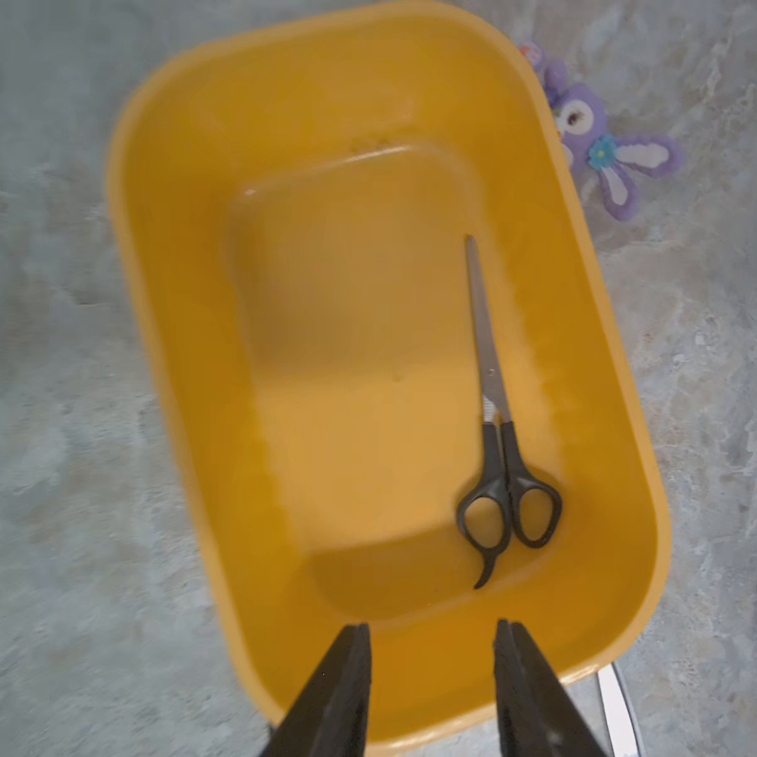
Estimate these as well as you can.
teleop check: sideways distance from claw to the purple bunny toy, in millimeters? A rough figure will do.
right: 83 millimeters
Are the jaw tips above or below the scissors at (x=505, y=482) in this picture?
below
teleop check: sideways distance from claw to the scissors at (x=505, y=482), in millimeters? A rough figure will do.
right: 32 millimeters
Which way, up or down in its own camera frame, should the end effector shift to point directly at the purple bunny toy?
up
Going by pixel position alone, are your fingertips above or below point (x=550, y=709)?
above
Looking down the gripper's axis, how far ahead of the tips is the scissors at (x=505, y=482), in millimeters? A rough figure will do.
100 millimeters
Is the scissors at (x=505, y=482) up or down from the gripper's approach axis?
down
